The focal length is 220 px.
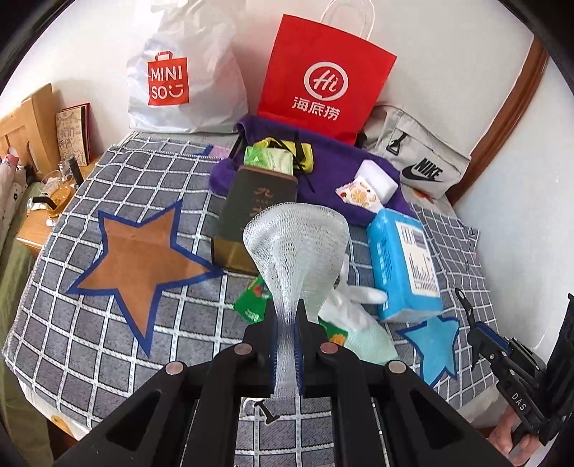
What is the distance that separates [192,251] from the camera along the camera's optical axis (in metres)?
0.245

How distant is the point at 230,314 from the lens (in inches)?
8.67

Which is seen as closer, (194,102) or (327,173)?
(194,102)

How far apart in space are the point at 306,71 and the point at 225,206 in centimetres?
31.7

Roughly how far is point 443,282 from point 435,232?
0.154 meters

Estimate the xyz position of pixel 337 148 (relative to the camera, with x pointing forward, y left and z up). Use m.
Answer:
(0.433, -0.116, 0.218)

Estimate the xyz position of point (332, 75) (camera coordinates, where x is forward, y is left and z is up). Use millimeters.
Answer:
(313, -92, 326)

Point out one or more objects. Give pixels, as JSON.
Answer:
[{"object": "checked bedspread", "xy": [72, 323]}, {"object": "white foam net sleeve", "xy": [295, 247]}]

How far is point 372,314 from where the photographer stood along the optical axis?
0.266 meters

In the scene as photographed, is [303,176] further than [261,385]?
Yes

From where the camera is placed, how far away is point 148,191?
0.901 feet

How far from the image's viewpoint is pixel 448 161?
16.84 inches

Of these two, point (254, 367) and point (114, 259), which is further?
point (114, 259)

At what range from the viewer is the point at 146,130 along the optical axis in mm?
337

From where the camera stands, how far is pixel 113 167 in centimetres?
26.9

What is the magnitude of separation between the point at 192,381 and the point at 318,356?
46 mm

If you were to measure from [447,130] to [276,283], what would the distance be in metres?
0.745

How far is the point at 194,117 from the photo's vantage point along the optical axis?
321 mm
